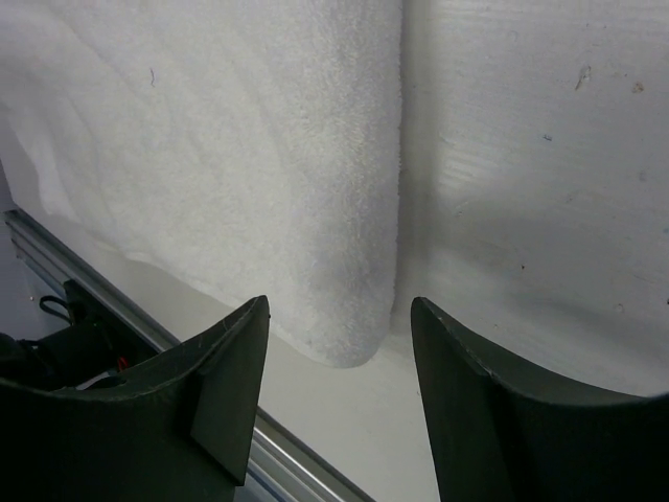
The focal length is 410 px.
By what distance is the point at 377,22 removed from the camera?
147 millimetres

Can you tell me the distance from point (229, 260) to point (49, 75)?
199 mm

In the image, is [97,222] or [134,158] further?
[97,222]

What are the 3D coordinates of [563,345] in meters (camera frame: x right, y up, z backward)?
(0.087, -0.035, -0.160)

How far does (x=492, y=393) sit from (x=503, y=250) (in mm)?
104

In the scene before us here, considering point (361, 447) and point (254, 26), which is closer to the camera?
point (254, 26)

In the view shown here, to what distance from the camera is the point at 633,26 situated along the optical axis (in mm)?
117

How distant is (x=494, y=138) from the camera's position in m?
0.150

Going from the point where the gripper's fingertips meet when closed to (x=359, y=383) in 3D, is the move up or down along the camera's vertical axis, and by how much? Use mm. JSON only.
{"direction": "down", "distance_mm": 56}

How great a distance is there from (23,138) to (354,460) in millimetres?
403

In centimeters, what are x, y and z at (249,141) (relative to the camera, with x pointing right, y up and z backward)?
(-4.5, 5.6, -19.9)

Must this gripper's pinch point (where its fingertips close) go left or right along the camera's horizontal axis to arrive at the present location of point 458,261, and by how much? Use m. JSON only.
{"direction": "right", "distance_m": 0.051}

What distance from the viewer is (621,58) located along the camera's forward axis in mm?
120

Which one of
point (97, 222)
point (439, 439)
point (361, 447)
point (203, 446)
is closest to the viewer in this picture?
point (203, 446)

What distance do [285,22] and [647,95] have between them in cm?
12.8

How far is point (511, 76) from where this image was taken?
14.0 cm

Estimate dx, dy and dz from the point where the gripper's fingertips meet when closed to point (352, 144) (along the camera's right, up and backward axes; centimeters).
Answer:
(0.5, 6.2, -1.0)

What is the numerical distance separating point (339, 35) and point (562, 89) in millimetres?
80

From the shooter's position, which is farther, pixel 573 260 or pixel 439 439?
pixel 573 260

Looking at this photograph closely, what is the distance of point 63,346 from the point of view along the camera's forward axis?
41.8cm

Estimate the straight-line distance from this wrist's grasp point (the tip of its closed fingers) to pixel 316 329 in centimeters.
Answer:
6.1

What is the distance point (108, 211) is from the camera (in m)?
0.311

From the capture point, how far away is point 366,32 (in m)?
0.148

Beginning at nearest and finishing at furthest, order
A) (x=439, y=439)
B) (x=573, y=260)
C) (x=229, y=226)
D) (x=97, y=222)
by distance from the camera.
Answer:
(x=439, y=439)
(x=573, y=260)
(x=229, y=226)
(x=97, y=222)

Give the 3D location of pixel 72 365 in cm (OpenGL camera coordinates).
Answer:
(-27.7, -11.1, -41.6)

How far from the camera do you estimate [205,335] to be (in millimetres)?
106

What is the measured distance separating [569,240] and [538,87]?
0.177ft
